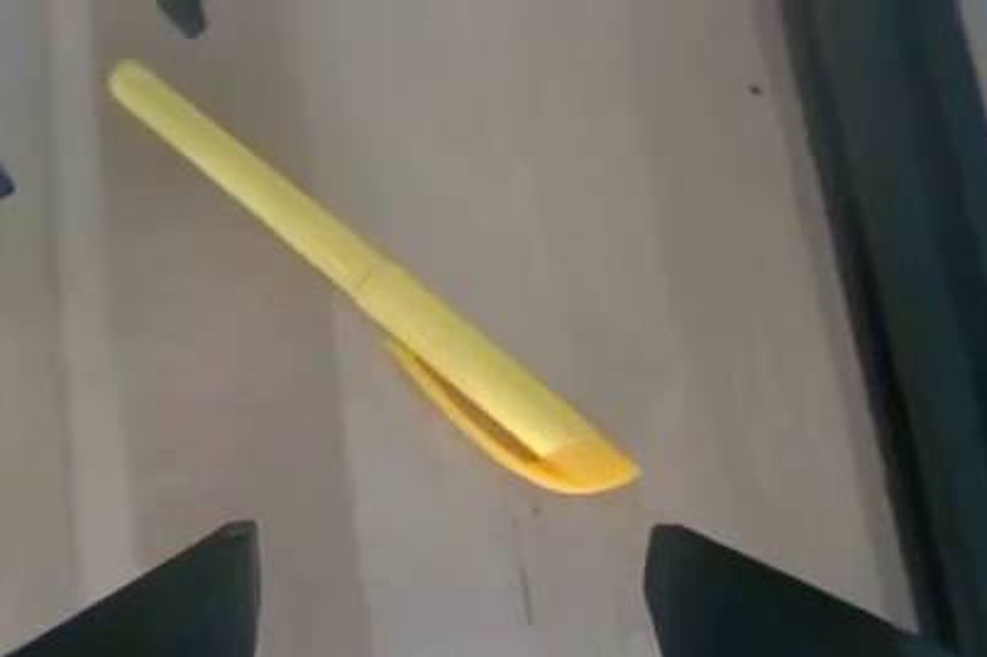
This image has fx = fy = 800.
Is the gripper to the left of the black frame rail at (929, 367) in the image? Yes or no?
yes
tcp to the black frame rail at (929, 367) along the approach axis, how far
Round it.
Still 0.04 m.
